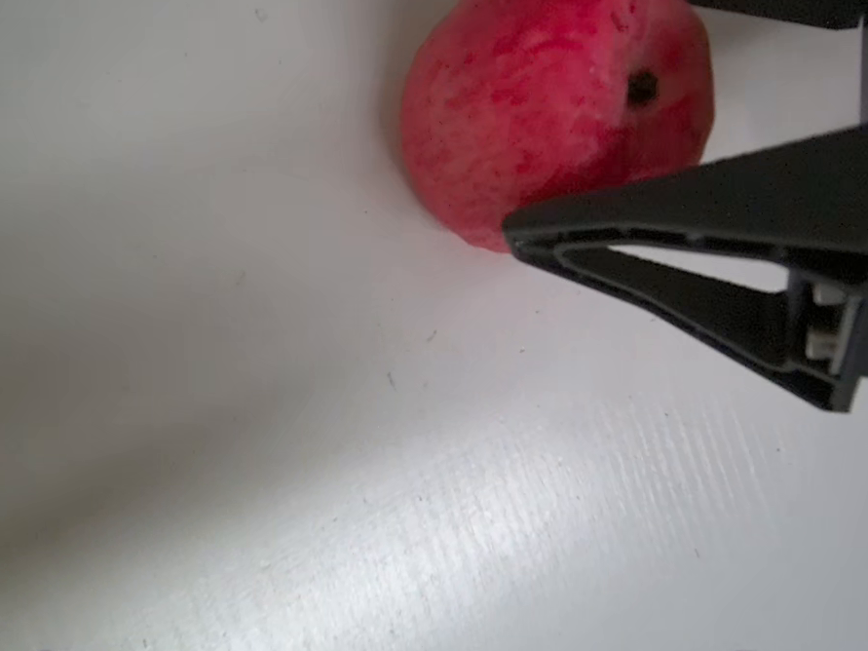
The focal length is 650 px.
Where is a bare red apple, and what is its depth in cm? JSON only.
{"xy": [561, 80], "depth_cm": 15.0}
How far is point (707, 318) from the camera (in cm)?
15.9
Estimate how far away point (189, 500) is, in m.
0.167
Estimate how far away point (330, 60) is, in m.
0.184
